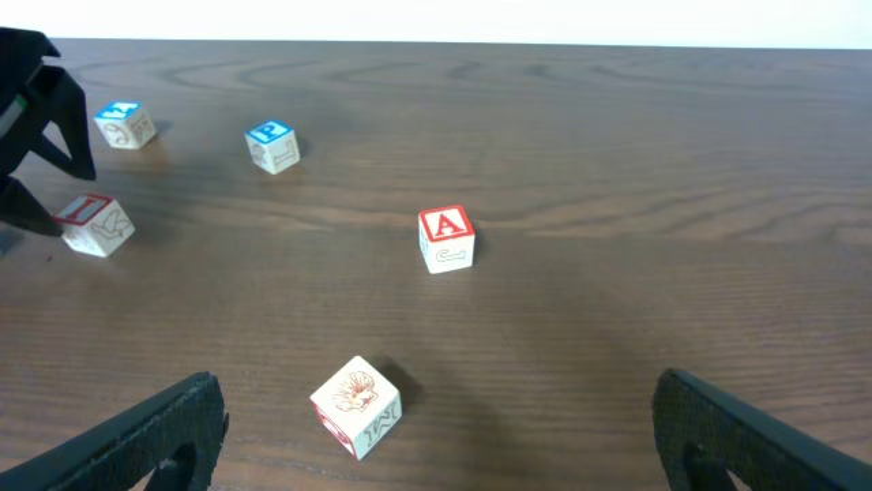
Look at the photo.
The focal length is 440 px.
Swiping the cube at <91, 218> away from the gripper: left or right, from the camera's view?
left

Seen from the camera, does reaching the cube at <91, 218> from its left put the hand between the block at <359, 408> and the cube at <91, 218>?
no

